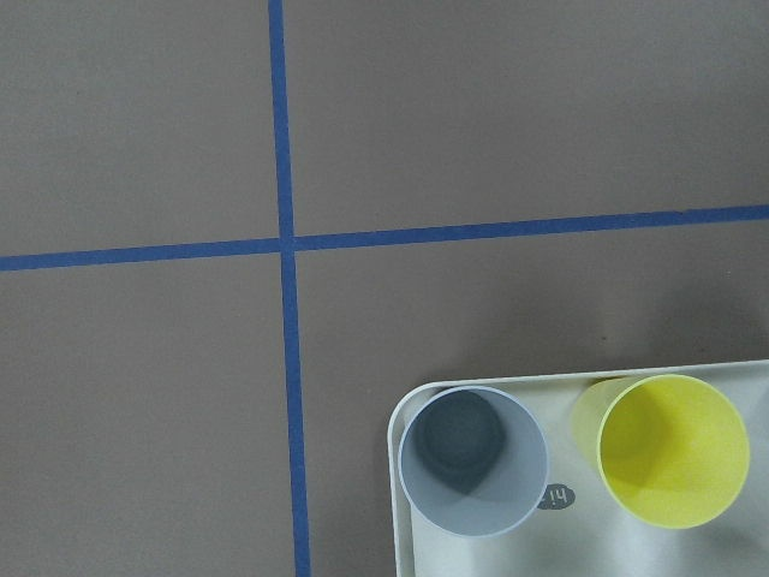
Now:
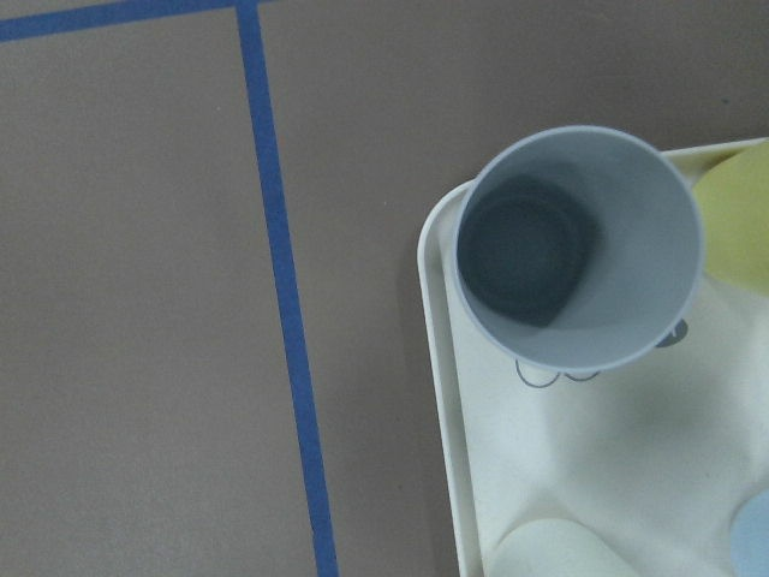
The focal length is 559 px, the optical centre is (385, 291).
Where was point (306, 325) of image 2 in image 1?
[307, 473]
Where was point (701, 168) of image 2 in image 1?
[583, 385]
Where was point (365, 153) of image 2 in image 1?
[358, 356]
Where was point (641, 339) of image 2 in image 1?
[516, 518]
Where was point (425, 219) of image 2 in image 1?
[396, 405]
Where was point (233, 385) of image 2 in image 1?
[251, 513]
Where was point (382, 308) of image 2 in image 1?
[361, 465]
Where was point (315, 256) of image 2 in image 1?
[317, 425]
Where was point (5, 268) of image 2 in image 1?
[101, 415]
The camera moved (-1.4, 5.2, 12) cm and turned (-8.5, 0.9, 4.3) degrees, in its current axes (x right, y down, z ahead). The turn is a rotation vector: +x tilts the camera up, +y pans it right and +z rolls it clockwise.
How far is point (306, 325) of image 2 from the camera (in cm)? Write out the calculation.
In image 1: (307, 473)
Lens distortion: small
Corrected for the turn = (307, 473) rotated by (8.5, -0.9, -4.3) degrees = (311, 391)
Shift in y = 391 - 325 = 66 px
Pixels from centre = 391 - 291 = 100 px
Depth = (focal length · move down - pixels from centre · move ahead) / shift = (559 · 5.2 - 100 · 12) / 66 = (2906.8 - 1200) / 66 = 1706.8 / 66 = 25.9 cm
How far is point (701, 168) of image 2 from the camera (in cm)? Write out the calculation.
In image 1: (583, 385)
Lens distortion: small
Corrected for the turn = (583, 385) rotated by (8.5, -0.9, -4.3) degrees = (574, 287)
Shift in x = 574 - 701 = -127 px
Pixels from centre = 574 - 385 = 189 px
Depth = (focal length · move right - pixels from centre · move ahead) / shift = (559 · (-1.4) - 189 · 12) / (-127) = (-782.6 - 2268) / (-127) = -3050.6 / (-127) = 24.0 cm
